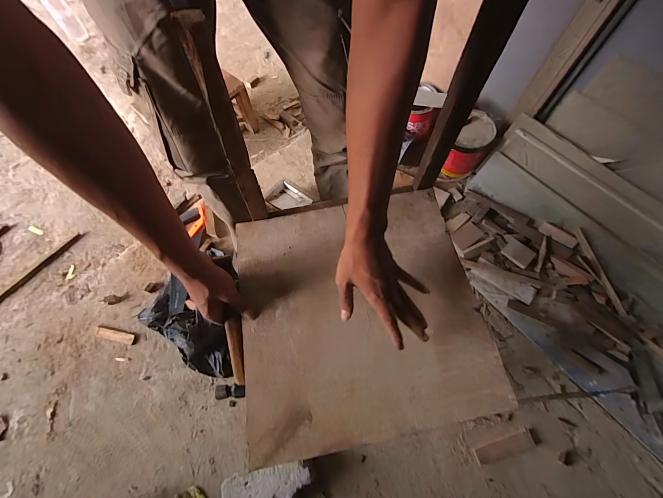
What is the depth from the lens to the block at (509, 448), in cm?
76.7
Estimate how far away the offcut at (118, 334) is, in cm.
90.5
